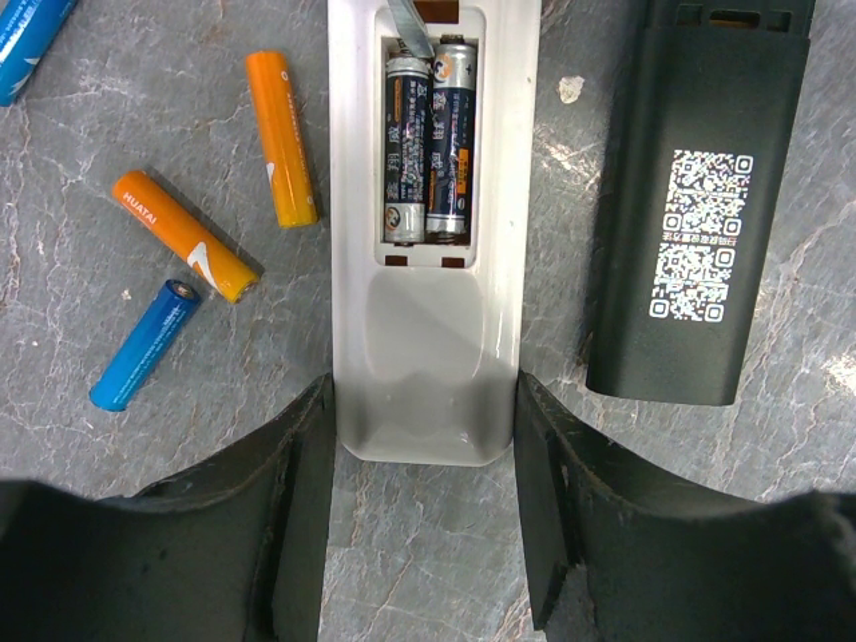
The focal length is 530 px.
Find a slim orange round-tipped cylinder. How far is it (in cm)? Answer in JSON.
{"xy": [289, 181], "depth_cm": 13.4}
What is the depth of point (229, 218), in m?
0.145
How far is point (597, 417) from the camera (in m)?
0.153
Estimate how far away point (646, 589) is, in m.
0.061
